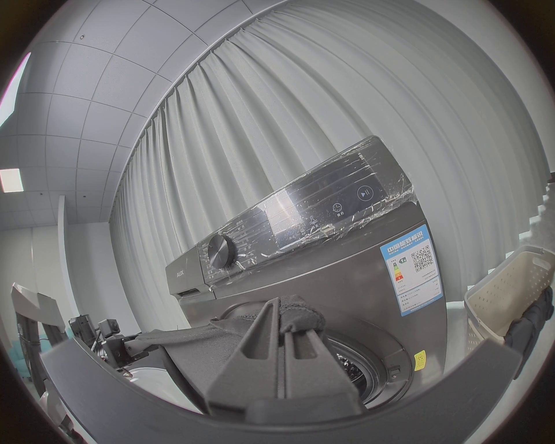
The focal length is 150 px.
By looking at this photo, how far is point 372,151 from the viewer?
0.152 meters

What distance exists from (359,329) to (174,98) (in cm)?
235.0

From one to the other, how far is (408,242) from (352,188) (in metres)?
0.093

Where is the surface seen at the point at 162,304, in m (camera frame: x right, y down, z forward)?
(-1.354, 0.969, 1.361)

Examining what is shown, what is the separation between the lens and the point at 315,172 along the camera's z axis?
0.187 meters

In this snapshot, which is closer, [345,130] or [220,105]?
[345,130]

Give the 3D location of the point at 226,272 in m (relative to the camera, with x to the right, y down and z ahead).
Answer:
(-0.089, 0.087, 0.247)

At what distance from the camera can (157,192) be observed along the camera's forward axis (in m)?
1.222

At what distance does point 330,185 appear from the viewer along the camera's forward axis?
0.577 feet

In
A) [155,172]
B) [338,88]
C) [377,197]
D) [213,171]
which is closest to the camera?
[377,197]

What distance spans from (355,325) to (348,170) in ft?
0.713

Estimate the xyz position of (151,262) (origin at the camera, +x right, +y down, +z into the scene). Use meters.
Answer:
(-1.447, 0.468, 1.386)

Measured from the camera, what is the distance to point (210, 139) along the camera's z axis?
0.976m

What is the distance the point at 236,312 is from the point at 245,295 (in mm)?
72

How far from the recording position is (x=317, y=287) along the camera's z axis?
0.192 m

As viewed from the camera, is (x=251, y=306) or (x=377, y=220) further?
(x=251, y=306)

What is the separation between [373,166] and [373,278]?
0.444 feet

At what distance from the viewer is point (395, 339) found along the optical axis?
14.9 cm

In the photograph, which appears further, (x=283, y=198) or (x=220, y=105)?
(x=220, y=105)

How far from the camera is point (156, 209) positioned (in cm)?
126.1

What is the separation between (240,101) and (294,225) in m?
1.130

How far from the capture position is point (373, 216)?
0.491 ft

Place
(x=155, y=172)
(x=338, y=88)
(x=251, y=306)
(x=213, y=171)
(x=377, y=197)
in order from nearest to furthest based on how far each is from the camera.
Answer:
(x=377, y=197) < (x=251, y=306) < (x=338, y=88) < (x=213, y=171) < (x=155, y=172)
